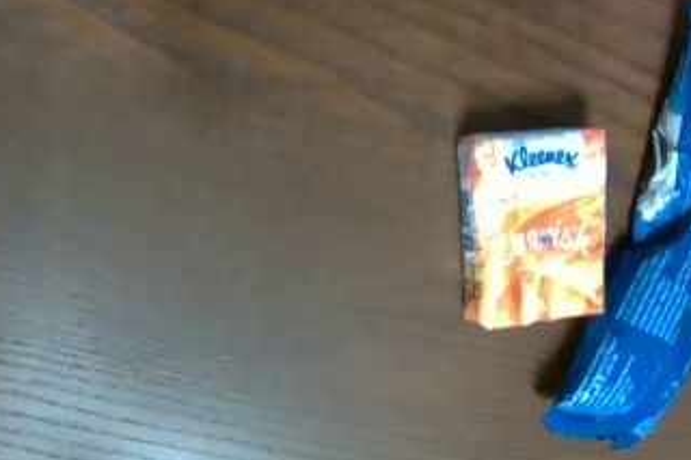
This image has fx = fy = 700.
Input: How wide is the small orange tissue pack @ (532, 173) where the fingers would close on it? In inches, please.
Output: 2.2 inches
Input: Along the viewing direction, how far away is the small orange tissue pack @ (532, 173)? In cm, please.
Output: 26.1 centimetres
